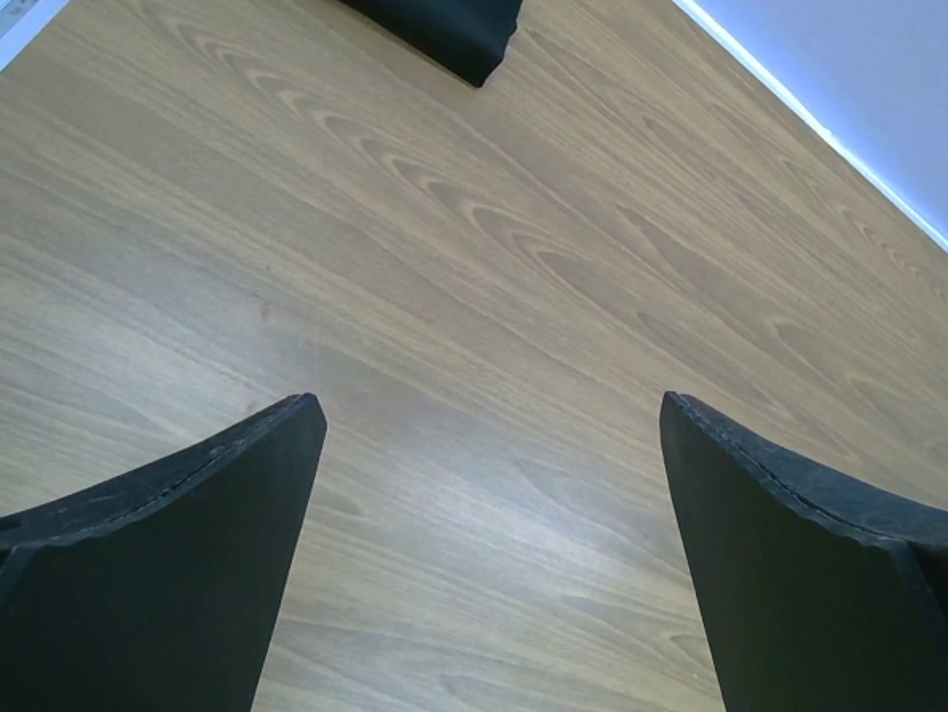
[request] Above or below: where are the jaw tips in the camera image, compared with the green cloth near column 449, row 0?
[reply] In the camera image, the jaw tips are below the green cloth near column 449, row 0.
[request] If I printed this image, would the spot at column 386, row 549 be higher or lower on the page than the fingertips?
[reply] The spot at column 386, row 549 is lower in the image.
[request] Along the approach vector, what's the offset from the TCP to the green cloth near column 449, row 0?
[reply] It's 361 mm.
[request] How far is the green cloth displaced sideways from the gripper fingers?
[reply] About 37 mm to the left, I think.
